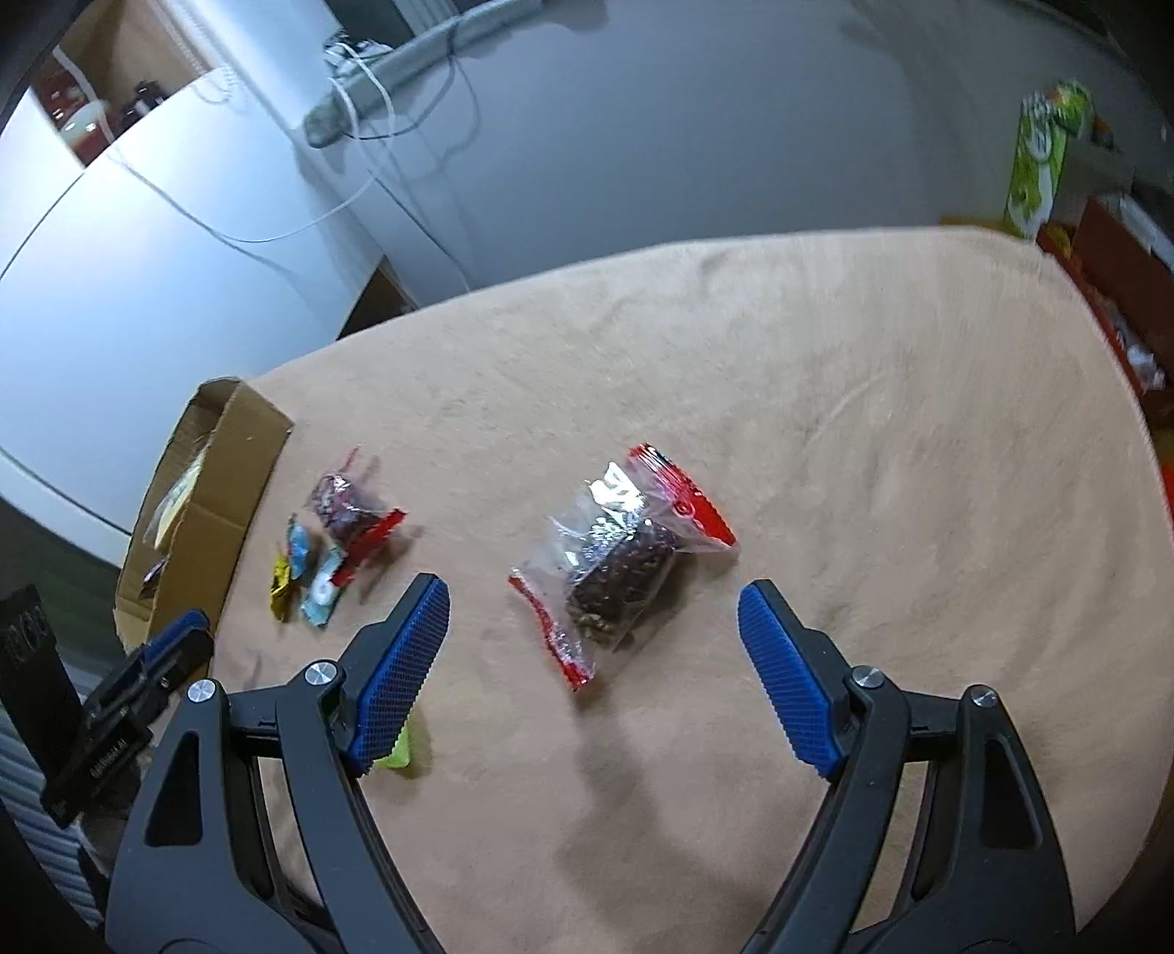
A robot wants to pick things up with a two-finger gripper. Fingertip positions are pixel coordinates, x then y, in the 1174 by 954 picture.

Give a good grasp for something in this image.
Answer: [[324, 534], [405, 485]]

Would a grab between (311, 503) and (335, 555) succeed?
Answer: No

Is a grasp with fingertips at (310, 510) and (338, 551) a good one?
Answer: No

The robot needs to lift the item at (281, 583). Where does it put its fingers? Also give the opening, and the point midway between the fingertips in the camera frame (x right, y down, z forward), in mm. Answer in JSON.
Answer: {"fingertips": [[285, 547], [305, 598]], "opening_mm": 48, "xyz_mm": [-184, 66, 231]}

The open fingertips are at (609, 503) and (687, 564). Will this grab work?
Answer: No

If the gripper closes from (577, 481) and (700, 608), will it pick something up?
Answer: Yes

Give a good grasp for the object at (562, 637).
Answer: [[561, 505], [675, 627]]

